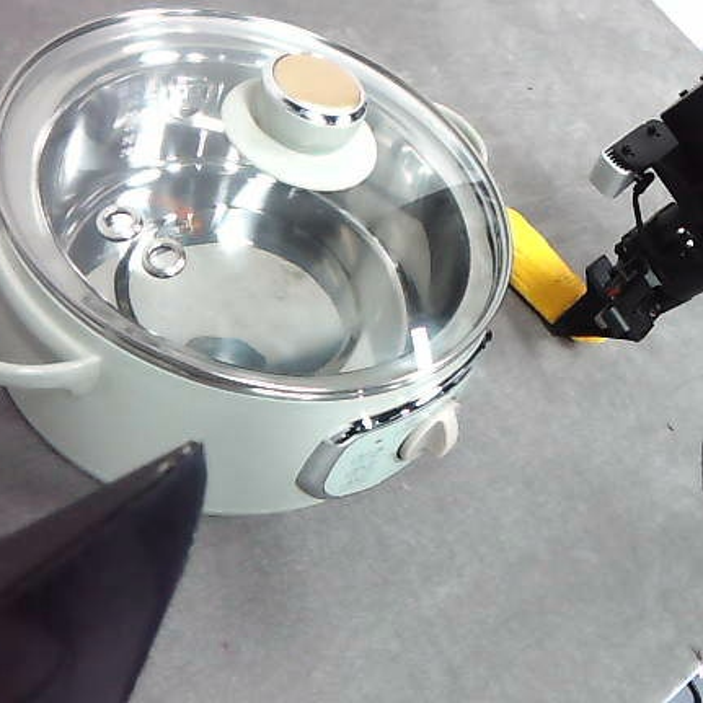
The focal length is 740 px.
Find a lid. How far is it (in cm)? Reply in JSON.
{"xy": [250, 196], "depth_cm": 45.1}
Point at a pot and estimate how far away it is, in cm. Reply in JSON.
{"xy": [119, 410], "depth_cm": 29.8}
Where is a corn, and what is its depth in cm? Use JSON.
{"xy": [537, 265], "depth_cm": 55.6}
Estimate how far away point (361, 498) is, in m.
0.422
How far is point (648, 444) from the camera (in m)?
0.537
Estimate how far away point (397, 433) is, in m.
0.332
